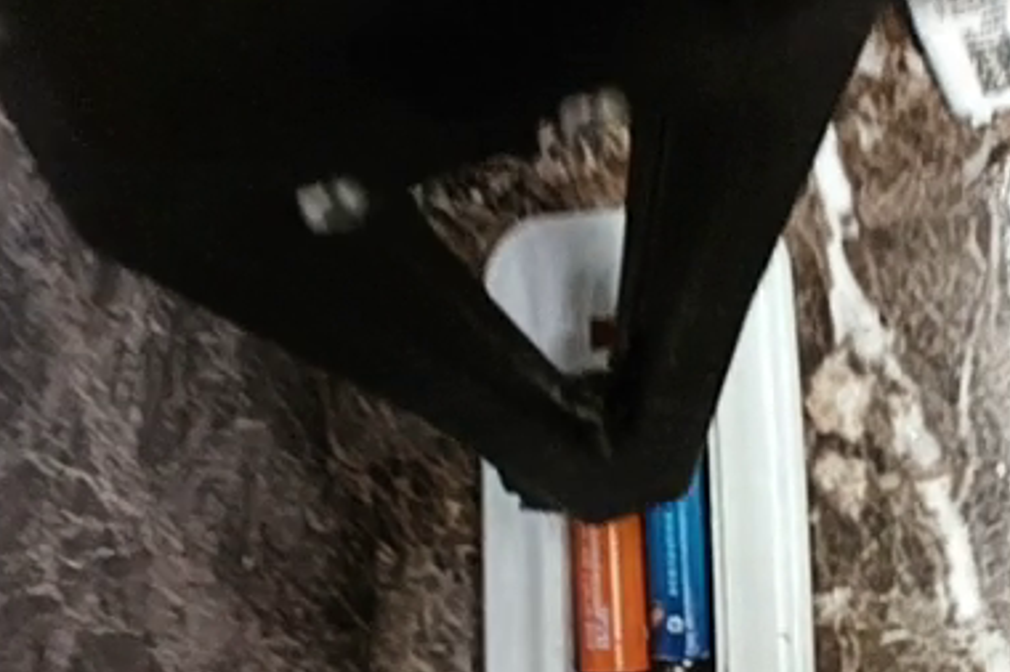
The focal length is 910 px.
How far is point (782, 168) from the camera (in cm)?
7.6
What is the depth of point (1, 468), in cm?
16.7
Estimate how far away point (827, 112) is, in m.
0.071
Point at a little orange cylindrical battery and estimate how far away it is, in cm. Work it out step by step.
Position in the image: (607, 551)
Edges: (574, 601), (646, 597)
Size in the image = √((646 − 574)² + (601 − 597)²) = 72 px
Real size ≈ 1.0 cm
Depth = focal length × real size / size in the image = 910 × 1.0 / 72 = 12.6 cm
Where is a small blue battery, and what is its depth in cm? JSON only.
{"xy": [679, 529], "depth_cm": 12.7}
